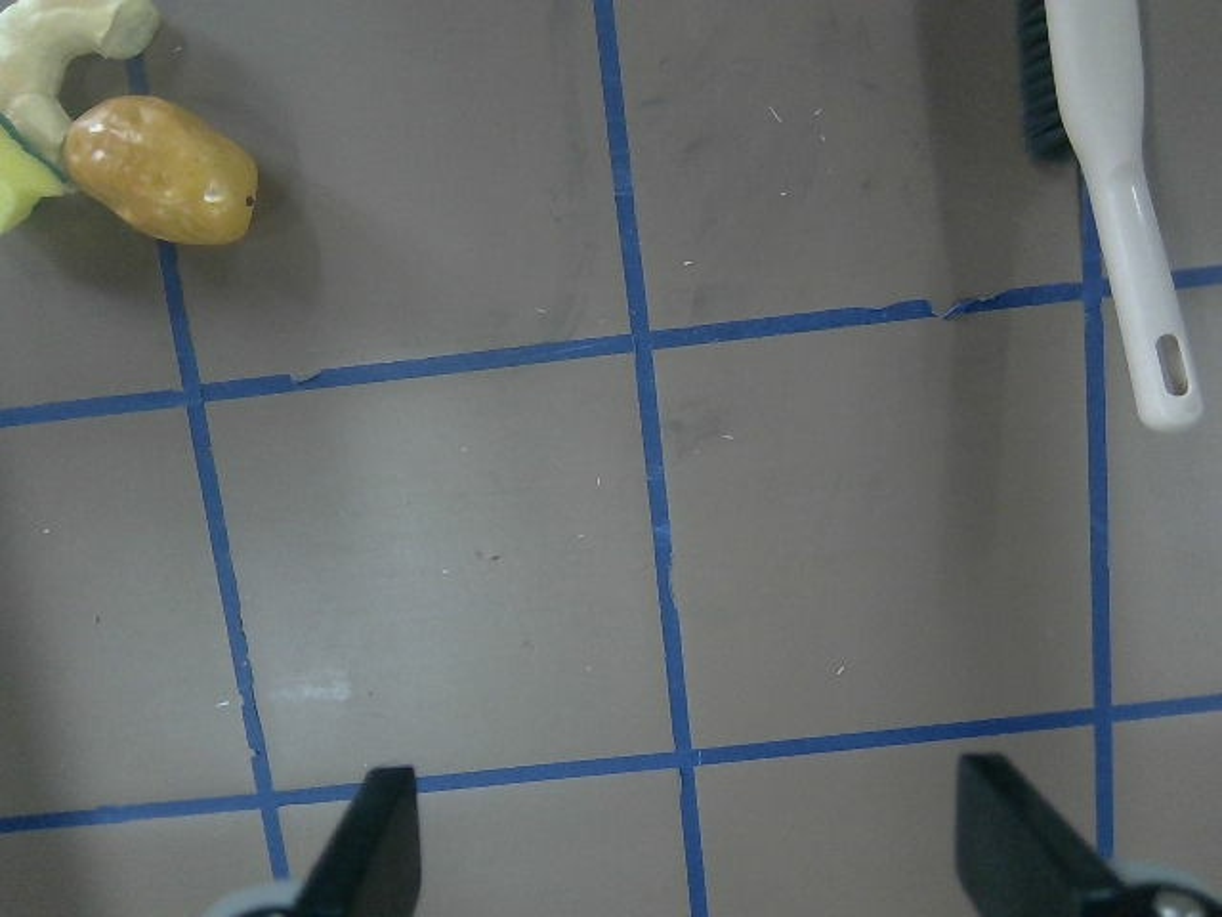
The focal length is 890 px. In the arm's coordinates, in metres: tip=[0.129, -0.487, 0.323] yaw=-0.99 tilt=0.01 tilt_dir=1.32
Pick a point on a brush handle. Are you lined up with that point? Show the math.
Brush handle: at (1093, 33)
Going straight down, the gripper lands at: (648, 511)
Gap right in the image: about 0.201 m
Gap up in the image: about 0.221 m
Image right, in the arm's axes = (cos(yaw), sin(yaw)) = (cos(-0.99), sin(-0.99)) = (0.549, -0.836)
Image up, in the arm's axes = (-sin(yaw), cos(yaw)) = (0.836, 0.549)
Move = gap right * image right + gap up * image up = 0.201 * (0.549, -0.836) + 0.221 * (0.836, 0.549) = (0.295, -0.047) m
New position = tip + move = (0.129, -0.487) + (0.295, -0.047) = (0.424, -0.534) m
Length of the move = sqrt(0.295^2 + (-0.047)^2) = 0.299 m
Lined up (within 0.02 m)? 0.299 >= 0.02, so no
